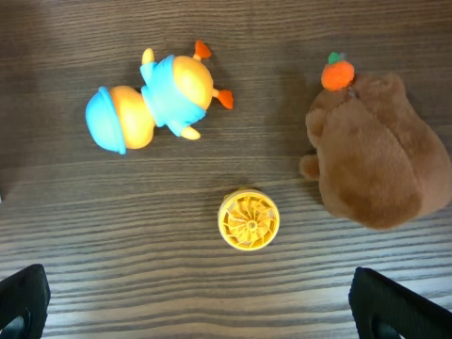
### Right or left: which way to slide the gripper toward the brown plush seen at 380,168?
Right, as far as I can tell.

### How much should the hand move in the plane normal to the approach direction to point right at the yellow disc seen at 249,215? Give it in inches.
The alignment correction needed for the yellow disc seen at 249,215 in the gripper frame is 1.5 inches right and 2.7 inches down.

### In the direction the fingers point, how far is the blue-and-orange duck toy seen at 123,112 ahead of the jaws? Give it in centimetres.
Looks like 15.1 centimetres.

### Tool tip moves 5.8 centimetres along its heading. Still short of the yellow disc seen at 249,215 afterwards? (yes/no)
Yes

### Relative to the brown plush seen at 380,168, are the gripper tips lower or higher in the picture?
In the picture, the gripper tips appear lower than the brown plush seen at 380,168.

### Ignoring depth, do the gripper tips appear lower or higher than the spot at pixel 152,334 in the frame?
In the frame, the gripper tips appear higher than the spot at pixel 152,334.

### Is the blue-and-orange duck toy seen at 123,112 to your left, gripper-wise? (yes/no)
Yes

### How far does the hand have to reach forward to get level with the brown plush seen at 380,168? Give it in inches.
That'd be 4.0 inches.

